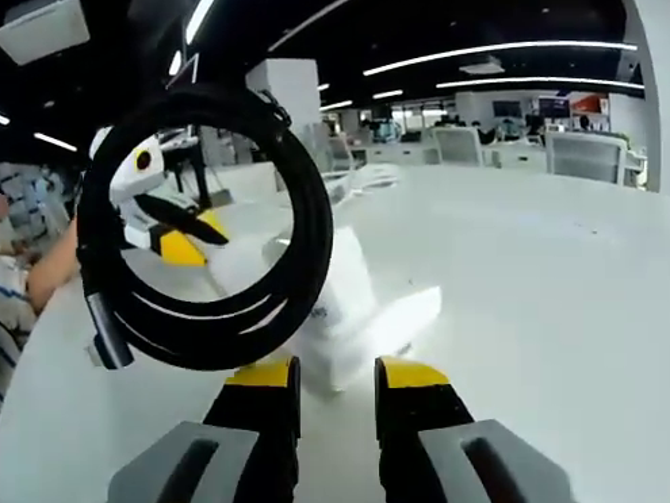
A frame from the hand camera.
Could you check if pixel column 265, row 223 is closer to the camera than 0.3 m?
no
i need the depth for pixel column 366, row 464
0.098 m
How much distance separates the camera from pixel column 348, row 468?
0.097 m
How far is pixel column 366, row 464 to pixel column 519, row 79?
5.711 m
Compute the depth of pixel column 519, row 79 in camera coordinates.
3.618 m
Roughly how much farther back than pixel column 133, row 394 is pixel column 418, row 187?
0.476 m
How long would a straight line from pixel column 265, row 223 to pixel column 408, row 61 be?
5.087 m
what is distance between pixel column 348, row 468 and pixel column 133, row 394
0.135 m
